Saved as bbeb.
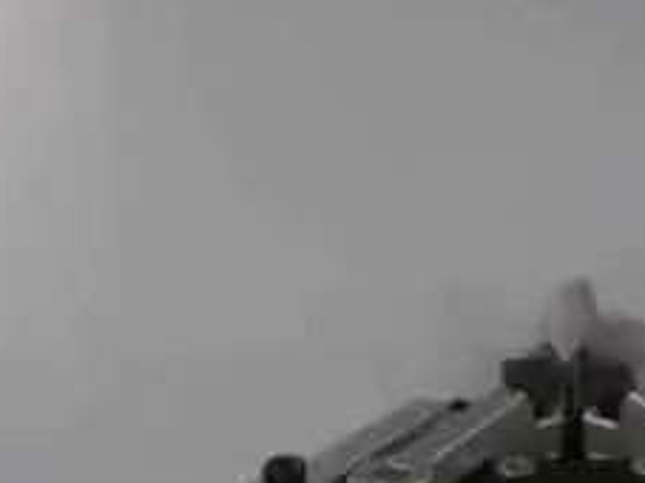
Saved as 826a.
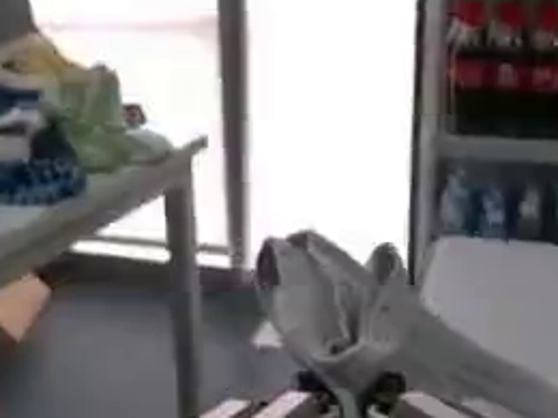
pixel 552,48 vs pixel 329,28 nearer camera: Pixel 552,48.
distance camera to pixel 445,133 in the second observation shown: 139.2 cm.
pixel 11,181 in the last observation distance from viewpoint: 81.4 cm.
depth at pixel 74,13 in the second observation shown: 228.8 cm.
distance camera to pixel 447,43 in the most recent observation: 139.9 cm.
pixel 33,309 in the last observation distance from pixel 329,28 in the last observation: 117.8 cm.
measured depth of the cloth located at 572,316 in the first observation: 23.0 cm.
